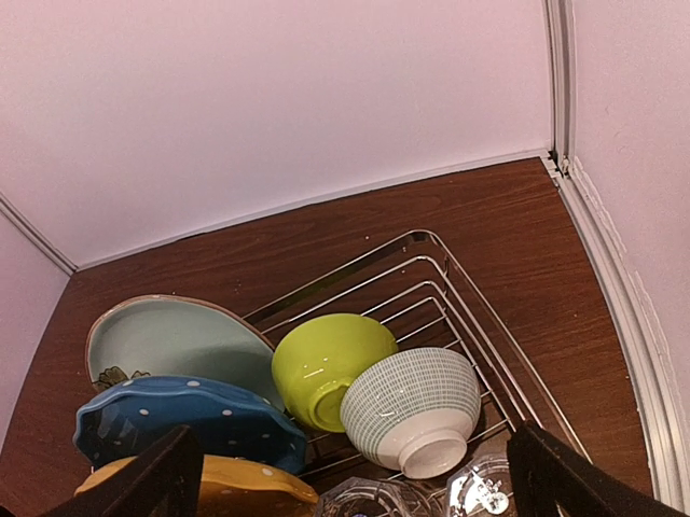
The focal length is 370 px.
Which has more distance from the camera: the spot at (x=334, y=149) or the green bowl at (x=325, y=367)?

the spot at (x=334, y=149)

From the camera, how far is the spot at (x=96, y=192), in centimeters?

62.2 cm

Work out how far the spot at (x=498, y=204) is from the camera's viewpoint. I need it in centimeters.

44.9 cm

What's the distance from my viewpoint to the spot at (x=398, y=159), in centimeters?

54.6 cm

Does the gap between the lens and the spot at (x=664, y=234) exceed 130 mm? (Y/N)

Y

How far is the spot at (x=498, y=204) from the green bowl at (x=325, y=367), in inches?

12.7 in

